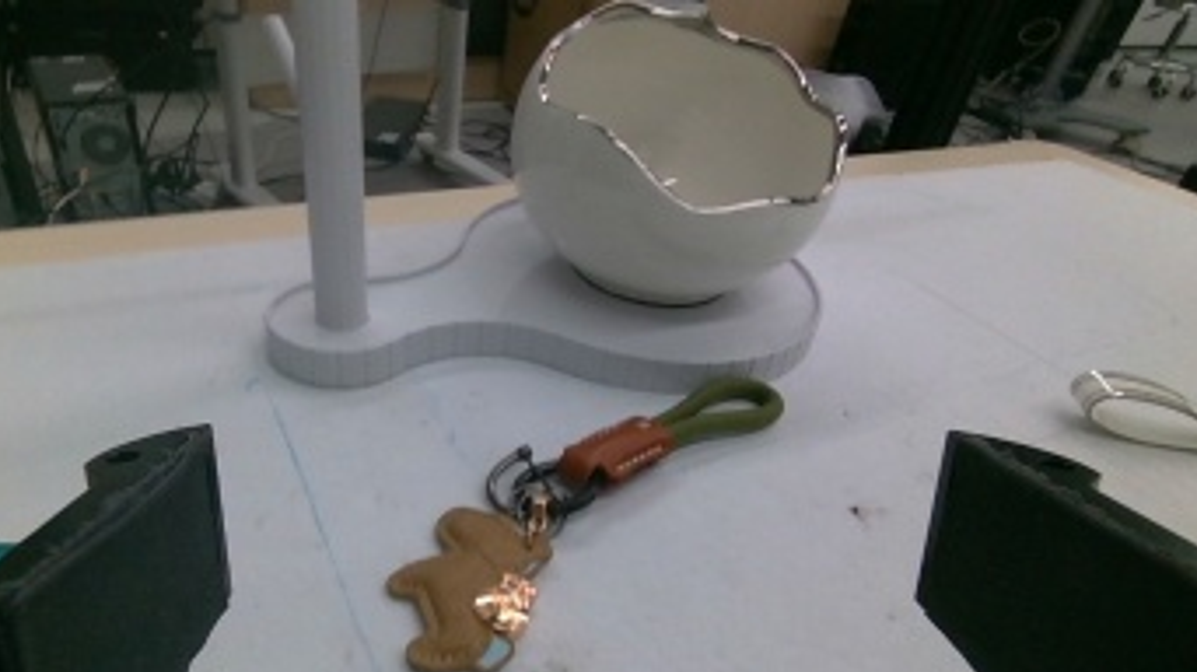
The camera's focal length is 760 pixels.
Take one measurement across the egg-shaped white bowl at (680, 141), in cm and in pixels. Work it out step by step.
Actual span ≈ 12.3 cm
Edge pixels: (530, 80), (809, 233)
Apparent span = √((809 - 530)² + (233 - 80)²) = 318 px
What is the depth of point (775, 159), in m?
0.334
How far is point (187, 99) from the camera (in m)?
2.311
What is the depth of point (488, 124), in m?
2.399
